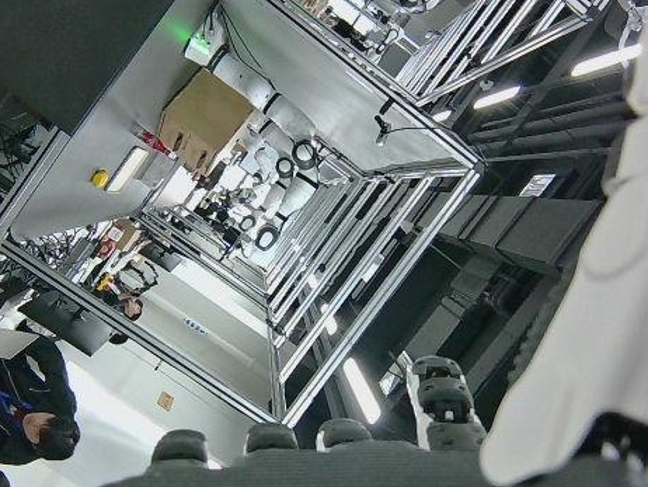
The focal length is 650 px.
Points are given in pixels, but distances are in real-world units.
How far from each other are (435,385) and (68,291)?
2.070 meters

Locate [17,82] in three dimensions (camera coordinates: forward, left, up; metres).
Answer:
(0.607, 0.286, 0.150)

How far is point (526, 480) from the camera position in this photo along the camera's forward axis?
0.100 meters

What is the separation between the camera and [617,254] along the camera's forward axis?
0.105 meters

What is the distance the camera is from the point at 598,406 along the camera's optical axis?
0.096 meters

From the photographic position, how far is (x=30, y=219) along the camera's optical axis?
2.183 m

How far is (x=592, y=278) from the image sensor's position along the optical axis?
0.349 feet

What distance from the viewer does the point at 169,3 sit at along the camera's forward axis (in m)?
0.607

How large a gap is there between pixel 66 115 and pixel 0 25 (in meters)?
0.103

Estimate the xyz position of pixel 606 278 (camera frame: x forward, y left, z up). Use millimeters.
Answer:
(104, -45, -6)

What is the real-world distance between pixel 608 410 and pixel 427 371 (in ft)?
0.464

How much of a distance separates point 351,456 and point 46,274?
7.191ft

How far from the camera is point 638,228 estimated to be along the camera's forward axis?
0.346ft

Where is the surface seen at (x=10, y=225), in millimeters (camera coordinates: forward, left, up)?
(2031, 992, 58)

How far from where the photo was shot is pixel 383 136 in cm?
221.7

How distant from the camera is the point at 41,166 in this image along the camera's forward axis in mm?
1970
